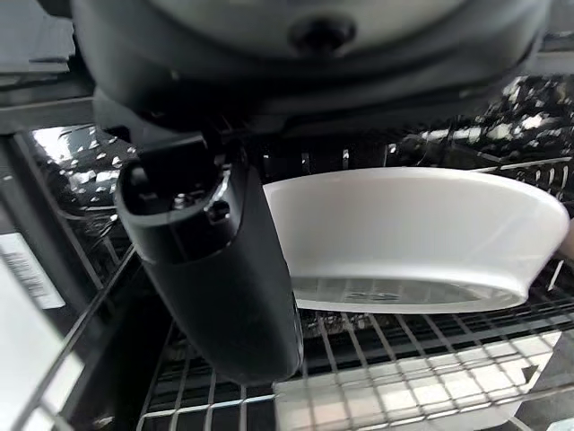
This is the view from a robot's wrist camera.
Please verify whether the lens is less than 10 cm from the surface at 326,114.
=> yes
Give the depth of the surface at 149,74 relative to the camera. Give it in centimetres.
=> Estimated at 5.1 cm.
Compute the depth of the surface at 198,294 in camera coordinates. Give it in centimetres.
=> Close to 6.8 cm.
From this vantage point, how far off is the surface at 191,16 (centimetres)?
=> Around 4.1 cm.
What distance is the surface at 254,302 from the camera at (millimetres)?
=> Roughly 73 mm.
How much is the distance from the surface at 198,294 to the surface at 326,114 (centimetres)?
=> I'd say 5.3 cm.
